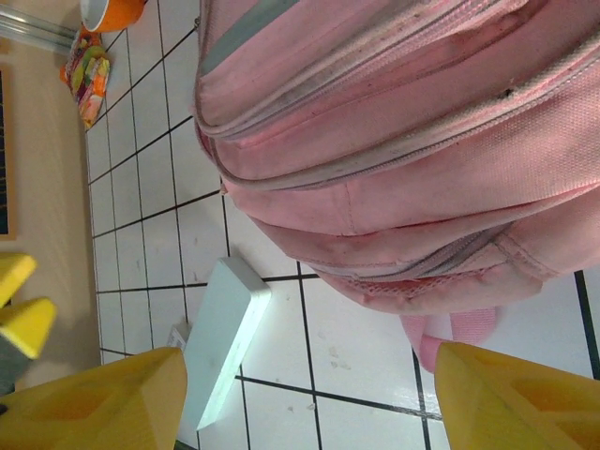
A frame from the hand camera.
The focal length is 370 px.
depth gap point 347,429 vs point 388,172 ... 123 mm
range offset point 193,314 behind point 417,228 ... 275 mm
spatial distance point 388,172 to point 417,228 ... 29 mm
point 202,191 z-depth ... 429 mm
